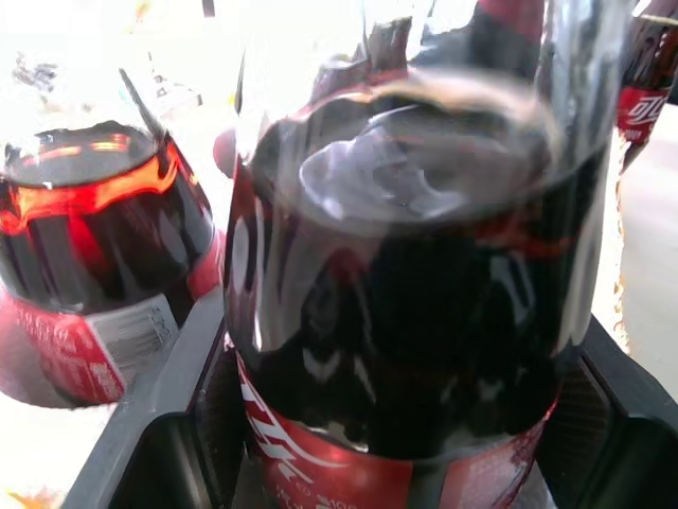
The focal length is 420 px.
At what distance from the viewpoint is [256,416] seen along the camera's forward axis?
0.202 feet

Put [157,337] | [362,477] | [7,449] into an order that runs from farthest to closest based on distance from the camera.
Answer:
[157,337] → [7,449] → [362,477]

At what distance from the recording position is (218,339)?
69 mm

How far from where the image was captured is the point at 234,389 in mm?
68

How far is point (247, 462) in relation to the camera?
0.073m

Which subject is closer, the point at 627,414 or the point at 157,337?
the point at 627,414

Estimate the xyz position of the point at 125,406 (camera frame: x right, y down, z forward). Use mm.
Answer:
(-31, 22, 59)

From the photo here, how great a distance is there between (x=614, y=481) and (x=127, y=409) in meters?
0.071

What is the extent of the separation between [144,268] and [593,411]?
0.093 meters

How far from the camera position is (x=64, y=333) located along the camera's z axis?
0.098m

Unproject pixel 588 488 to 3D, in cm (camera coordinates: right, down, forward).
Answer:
(3.8, 3.5, 6.3)

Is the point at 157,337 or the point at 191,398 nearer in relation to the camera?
the point at 191,398

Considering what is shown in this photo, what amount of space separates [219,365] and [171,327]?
0.049 meters

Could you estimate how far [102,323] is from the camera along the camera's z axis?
0.097 meters

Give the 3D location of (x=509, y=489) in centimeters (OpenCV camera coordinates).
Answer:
(2.7, 3.7, 6.5)

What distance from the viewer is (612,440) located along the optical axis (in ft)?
0.193

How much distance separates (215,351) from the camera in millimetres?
67

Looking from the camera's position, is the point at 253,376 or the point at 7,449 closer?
the point at 253,376

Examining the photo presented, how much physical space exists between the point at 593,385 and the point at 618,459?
11 millimetres

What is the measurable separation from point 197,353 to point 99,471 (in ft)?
0.065

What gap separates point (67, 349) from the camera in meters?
0.100

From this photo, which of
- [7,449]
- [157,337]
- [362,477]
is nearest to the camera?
[362,477]
